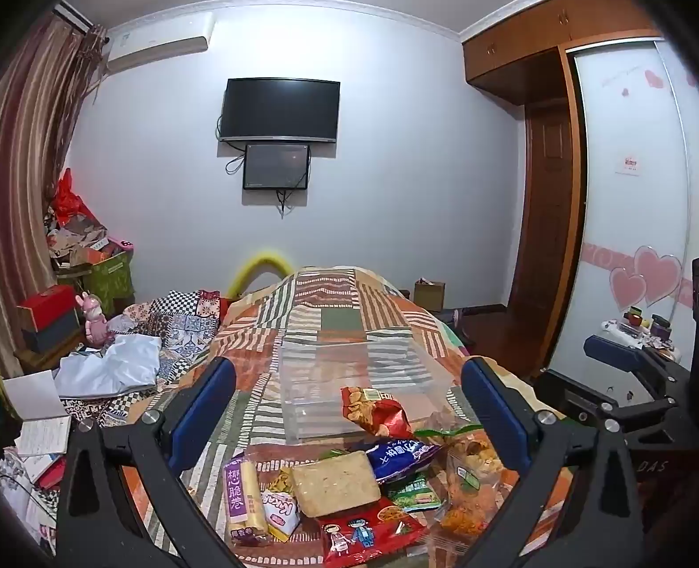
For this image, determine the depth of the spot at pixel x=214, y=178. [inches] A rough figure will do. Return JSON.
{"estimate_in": 57}
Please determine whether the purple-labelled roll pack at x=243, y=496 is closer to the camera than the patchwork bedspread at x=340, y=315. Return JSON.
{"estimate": true}
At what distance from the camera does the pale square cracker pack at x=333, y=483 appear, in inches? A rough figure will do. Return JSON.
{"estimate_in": 8}
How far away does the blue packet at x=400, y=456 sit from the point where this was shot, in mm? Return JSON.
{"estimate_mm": 244}
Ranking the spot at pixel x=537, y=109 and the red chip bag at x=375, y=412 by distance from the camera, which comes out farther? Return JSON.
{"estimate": "spot at pixel x=537, y=109"}
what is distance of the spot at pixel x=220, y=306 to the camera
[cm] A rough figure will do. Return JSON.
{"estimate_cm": 107}
